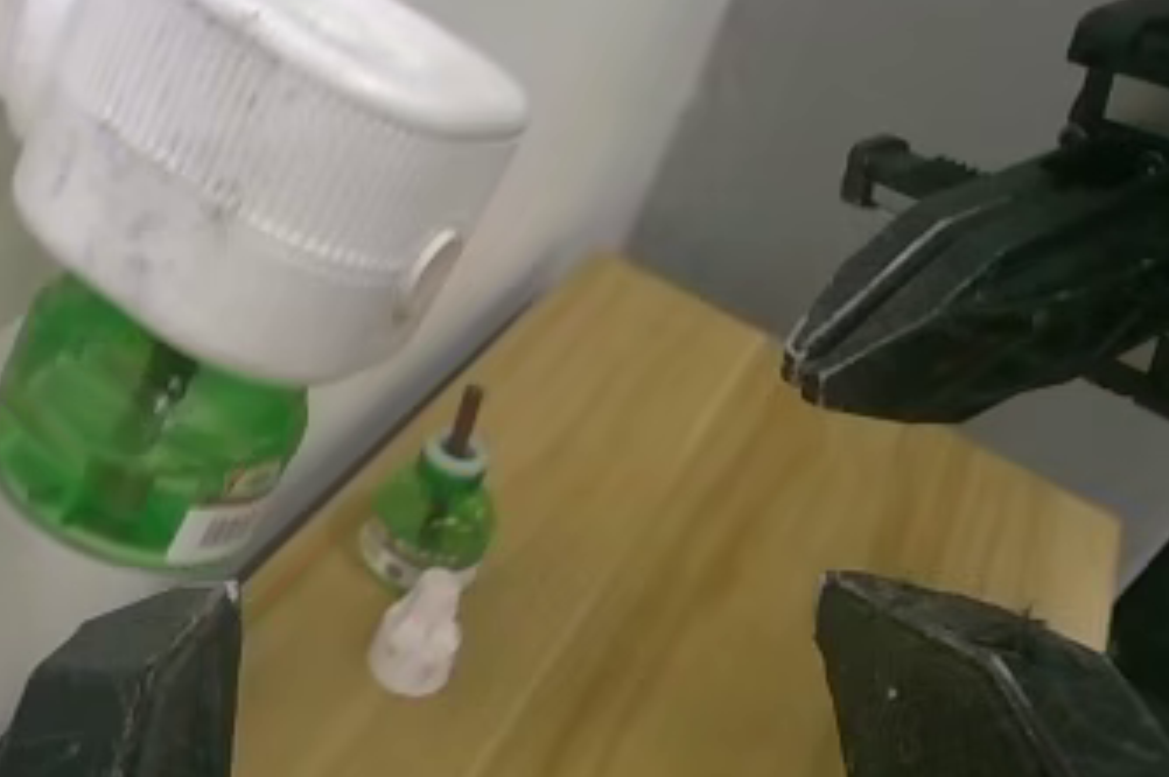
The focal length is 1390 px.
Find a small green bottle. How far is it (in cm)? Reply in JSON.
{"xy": [435, 512], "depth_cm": 45.4}
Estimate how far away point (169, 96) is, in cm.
15.6
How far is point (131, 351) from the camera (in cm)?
17.7
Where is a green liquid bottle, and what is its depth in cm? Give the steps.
Position in the image: (141, 425)
Endpoints: (0, 377), (264, 506)
Apparent span = √((264 − 0)² + (506 − 377)²) = 294 px
Actual span ≈ 4.0 cm
Depth = focal length × actual span ÷ apparent span = 1390 × 4.0 ÷ 294 = 18.9 cm
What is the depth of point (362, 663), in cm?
43.7
